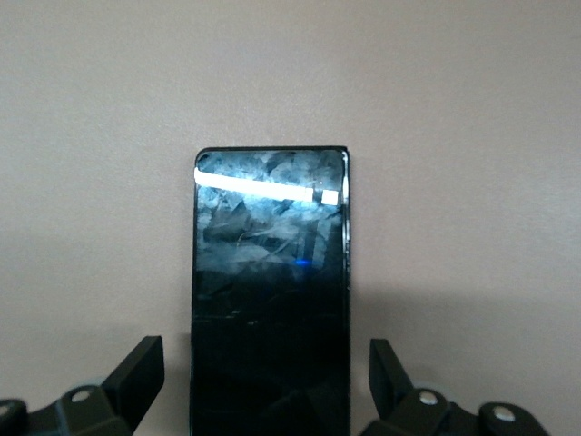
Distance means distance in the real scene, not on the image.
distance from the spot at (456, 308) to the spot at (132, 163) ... 17.1 cm.
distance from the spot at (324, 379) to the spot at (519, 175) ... 13.3 cm.
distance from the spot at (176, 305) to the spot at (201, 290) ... 2.0 cm.
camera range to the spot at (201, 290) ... 16.0 cm.
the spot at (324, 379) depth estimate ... 15.5 cm.
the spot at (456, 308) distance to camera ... 16.5 cm.
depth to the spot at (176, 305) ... 16.9 cm.
